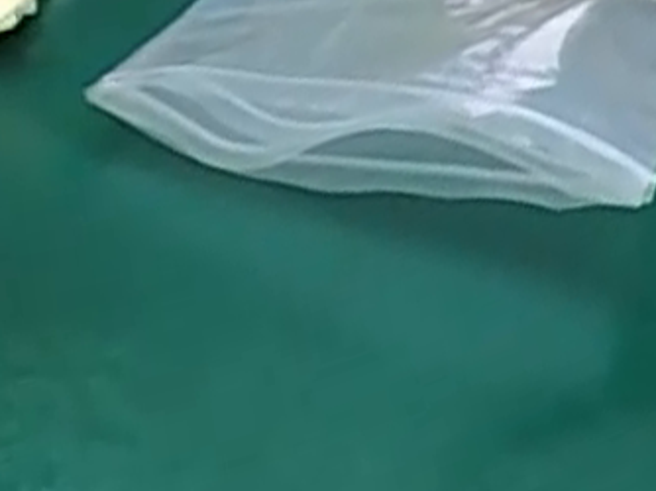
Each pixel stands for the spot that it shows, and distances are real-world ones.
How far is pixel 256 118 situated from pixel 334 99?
0.90 inches

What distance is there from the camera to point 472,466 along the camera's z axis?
0.331 meters

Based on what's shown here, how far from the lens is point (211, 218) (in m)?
0.402

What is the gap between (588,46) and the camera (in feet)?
1.404

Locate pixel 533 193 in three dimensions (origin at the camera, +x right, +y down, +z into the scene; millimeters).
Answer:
(54, -14, 385)

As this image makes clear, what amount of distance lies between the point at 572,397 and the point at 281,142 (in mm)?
105

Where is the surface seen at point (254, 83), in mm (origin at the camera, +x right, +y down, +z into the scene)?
(-20, -44, 405)

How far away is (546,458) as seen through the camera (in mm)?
339

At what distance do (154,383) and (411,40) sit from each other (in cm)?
16.7

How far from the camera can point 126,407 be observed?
0.330m

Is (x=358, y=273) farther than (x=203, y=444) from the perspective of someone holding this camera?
Yes

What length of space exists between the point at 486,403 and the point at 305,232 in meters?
0.072

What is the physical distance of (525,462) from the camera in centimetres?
33.6

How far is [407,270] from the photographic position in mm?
388

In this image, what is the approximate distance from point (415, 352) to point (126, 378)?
7.3 cm

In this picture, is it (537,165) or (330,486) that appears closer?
(330,486)

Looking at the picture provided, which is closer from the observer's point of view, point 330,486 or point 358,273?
point 330,486

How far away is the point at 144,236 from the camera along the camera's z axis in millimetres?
399

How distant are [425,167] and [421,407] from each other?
7.6cm

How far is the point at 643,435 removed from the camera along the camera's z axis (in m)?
0.351

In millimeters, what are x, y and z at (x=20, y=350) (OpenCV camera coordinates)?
(-70, 24, 340)
